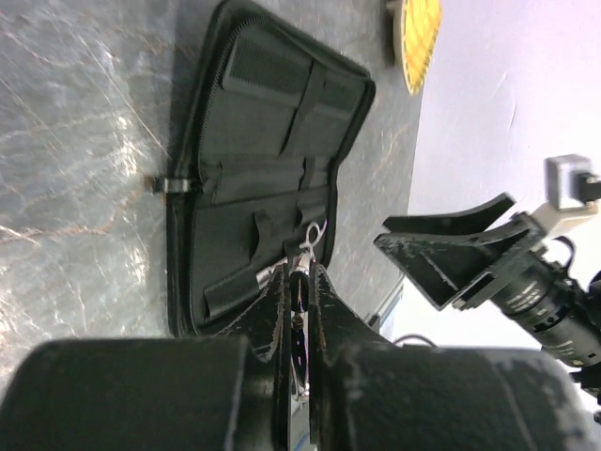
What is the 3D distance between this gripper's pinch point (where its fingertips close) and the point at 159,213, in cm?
10.9

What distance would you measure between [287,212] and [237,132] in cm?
11.2

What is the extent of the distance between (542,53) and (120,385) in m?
0.82

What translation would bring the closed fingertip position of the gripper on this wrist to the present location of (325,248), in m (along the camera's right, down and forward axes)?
(0.023, 0.005, 0.257)

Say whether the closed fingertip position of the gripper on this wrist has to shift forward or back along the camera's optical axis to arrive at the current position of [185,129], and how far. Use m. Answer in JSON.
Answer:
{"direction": "forward", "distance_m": 0.048}

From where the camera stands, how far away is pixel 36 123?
0.15m

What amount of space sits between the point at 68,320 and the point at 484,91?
755 mm

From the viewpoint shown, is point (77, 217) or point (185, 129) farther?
point (185, 129)

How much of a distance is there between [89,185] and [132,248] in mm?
43

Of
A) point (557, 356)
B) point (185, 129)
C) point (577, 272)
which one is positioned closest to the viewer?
point (185, 129)

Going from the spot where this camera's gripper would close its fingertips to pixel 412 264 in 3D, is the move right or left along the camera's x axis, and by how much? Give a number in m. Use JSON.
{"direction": "right", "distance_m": 0.094}

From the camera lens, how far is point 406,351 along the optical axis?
0.03m

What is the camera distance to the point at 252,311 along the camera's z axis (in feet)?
0.32

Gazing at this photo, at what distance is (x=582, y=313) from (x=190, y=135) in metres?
0.33

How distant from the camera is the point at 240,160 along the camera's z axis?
253 mm

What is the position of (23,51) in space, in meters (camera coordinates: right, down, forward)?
(-0.109, -0.068, 0.141)

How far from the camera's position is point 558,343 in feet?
1.02

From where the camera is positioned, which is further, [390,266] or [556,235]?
[390,266]

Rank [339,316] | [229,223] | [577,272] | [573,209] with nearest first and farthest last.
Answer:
1. [339,316]
2. [229,223]
3. [573,209]
4. [577,272]

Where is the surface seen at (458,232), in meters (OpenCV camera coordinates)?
(0.150, 0.005, 0.361)

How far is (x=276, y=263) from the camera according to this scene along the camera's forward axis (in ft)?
1.07

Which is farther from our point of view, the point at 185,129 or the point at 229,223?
the point at 229,223

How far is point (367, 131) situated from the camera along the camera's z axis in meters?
0.49

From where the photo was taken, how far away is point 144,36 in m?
0.18

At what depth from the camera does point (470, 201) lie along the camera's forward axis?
2.485 feet

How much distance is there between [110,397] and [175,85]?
8.14 inches

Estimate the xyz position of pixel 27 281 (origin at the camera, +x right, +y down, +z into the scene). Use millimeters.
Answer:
(-121, 23, 158)
